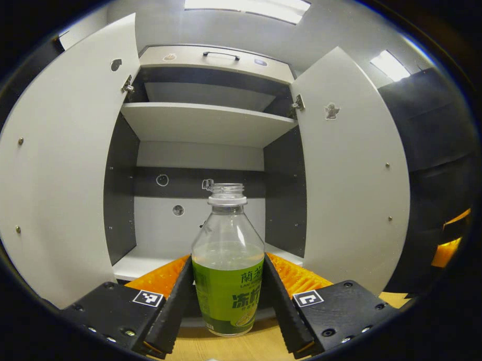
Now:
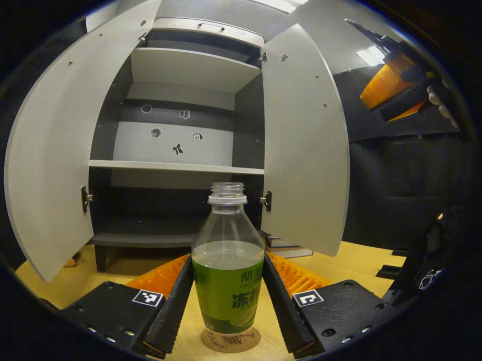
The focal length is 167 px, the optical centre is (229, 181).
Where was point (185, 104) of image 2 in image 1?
[206, 170]
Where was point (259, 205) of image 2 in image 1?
hidden
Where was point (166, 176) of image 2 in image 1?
hidden
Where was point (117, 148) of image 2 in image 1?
[136, 227]
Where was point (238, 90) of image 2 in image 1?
[268, 143]
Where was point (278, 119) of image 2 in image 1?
[326, 210]
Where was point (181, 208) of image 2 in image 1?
hidden
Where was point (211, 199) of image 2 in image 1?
moved
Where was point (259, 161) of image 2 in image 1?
[300, 248]
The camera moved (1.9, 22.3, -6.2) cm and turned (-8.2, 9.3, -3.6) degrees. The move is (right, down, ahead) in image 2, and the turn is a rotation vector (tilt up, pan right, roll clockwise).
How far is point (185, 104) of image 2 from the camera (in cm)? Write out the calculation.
In image 1: (206, 170)
Lens distortion: too large to triangulate
Estimated depth ~ 59.4 cm
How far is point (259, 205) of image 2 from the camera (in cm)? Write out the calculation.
In image 1: hidden, so can't triangulate
Estimated depth ~ 47.0 cm
